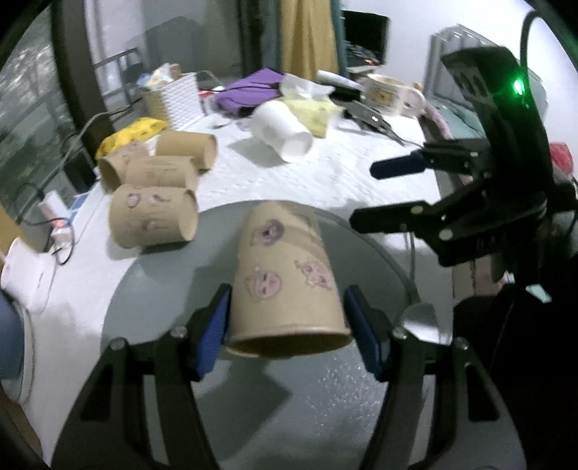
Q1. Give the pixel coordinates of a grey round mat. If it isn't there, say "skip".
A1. (173, 289)

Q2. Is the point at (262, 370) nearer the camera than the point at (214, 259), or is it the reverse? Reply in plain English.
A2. The point at (262, 370) is closer to the camera.

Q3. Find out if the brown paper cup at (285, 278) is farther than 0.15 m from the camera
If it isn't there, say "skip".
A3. No

